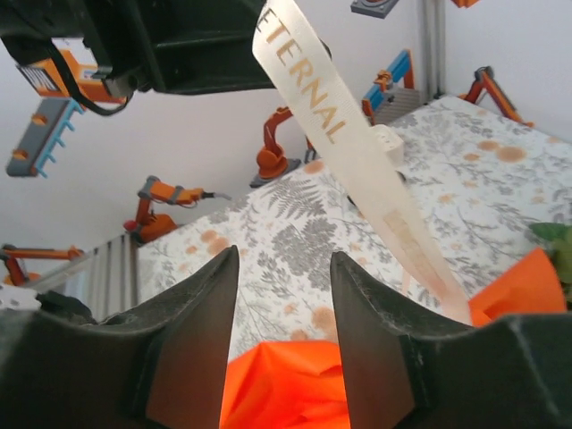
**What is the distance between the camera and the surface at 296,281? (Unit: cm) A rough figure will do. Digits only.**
50

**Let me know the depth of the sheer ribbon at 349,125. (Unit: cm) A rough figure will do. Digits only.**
15

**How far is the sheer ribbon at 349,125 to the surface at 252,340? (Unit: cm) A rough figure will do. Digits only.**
37

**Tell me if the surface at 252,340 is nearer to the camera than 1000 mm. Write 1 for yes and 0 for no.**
1

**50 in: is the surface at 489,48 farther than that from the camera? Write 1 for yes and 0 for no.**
0

